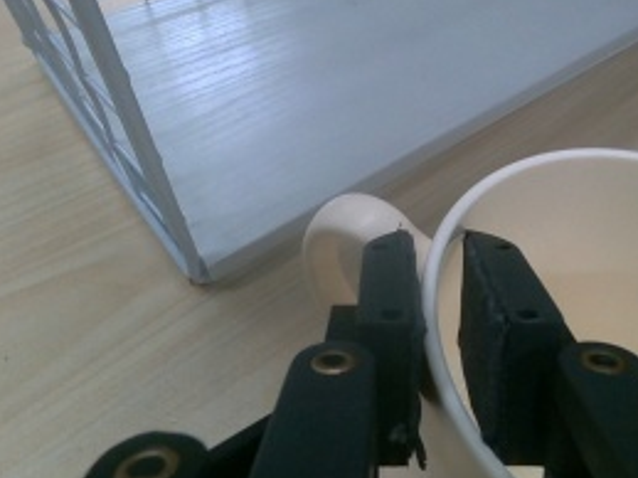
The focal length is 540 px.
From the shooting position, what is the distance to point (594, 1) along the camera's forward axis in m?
0.273

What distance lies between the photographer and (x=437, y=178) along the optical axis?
222 mm

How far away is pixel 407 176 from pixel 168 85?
10.9 centimetres

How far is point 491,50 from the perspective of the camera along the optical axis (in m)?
0.248

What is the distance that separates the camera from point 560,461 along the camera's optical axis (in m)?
0.068

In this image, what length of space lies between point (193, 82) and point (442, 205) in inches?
4.66

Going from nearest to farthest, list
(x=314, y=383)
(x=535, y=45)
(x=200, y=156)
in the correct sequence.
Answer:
(x=314, y=383), (x=200, y=156), (x=535, y=45)

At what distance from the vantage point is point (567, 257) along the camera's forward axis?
16.3cm

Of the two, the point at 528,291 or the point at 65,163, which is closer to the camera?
the point at 528,291

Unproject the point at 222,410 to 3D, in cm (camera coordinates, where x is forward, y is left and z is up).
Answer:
(16.8, 2.9, -5.3)

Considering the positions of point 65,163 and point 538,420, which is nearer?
point 538,420

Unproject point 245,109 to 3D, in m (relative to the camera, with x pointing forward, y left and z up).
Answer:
(0.227, 0.030, 0.053)

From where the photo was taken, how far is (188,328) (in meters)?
0.184

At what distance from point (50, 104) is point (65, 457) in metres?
0.158

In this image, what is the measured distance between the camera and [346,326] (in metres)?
0.086

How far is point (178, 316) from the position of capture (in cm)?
18.7

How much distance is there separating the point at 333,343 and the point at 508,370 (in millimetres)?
26
